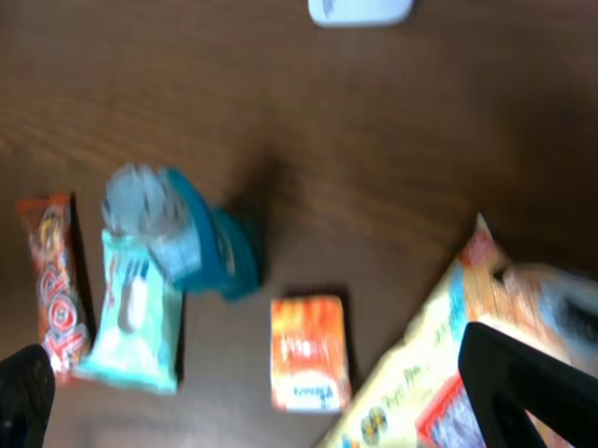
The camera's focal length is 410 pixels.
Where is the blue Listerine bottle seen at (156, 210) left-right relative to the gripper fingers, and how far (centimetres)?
Close to 3.9 cm to the left.
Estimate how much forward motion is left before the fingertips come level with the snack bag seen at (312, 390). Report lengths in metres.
Still 0.132 m.
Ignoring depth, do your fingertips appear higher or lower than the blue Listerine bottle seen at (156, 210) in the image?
The fingertips are lower in the image.
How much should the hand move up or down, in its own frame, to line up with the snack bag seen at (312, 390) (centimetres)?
The TCP, moving up or down in the gripper frame to center on the snack bag seen at (312, 390), needs to go 14.8 cm down.
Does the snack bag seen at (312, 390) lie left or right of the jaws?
Going by the photo, right.
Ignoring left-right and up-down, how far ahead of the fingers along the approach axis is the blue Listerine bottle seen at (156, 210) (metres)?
0.094 m from the fingertips.
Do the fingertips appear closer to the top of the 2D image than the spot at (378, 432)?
Yes.
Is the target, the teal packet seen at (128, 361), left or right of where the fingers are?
From what I can see, left.
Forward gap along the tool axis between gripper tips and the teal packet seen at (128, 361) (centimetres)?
Around 16.5 cm forward.
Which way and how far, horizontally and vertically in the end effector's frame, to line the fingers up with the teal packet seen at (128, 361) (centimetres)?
Go 8.9 cm to the left and 15.4 cm down.
